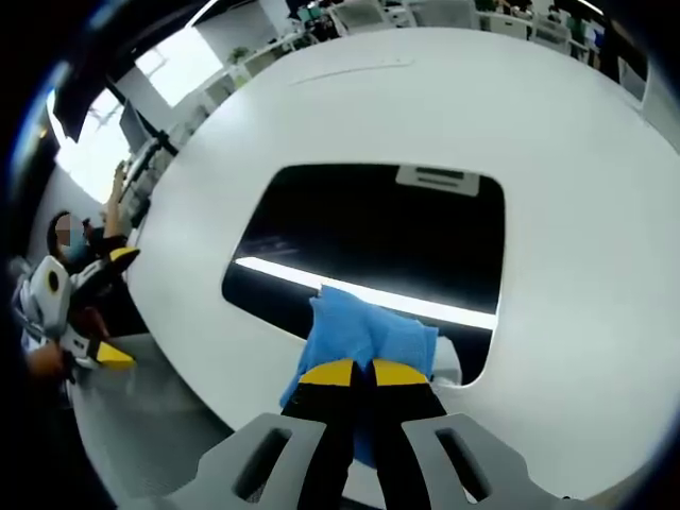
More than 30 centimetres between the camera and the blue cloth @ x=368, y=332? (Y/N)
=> N
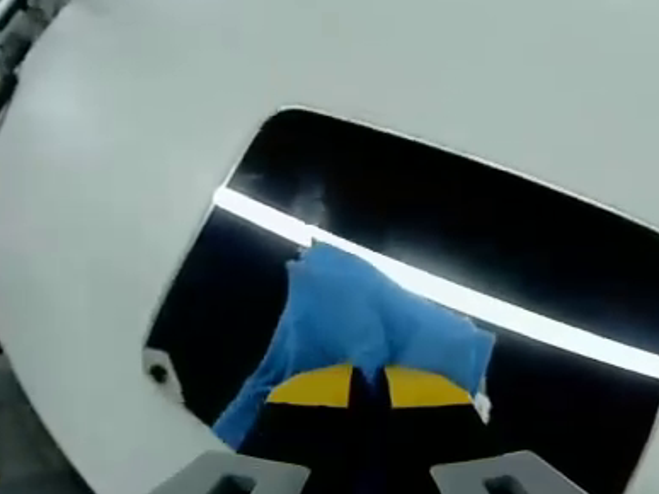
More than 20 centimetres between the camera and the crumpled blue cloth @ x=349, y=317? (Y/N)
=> N
